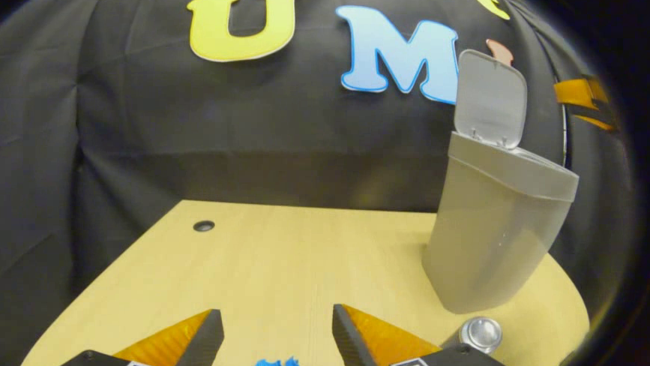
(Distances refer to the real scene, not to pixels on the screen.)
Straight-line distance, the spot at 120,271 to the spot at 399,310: 55 centimetres.
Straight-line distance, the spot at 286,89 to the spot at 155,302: 61 centimetres.
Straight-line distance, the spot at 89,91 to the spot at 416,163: 113 centimetres.
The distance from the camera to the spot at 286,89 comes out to 57 centimetres.
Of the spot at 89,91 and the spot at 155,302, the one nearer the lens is the spot at 155,302.
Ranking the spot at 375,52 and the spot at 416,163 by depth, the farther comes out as the spot at 416,163.
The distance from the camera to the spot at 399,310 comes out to 34 centimetres.
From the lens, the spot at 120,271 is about 32 centimetres away.
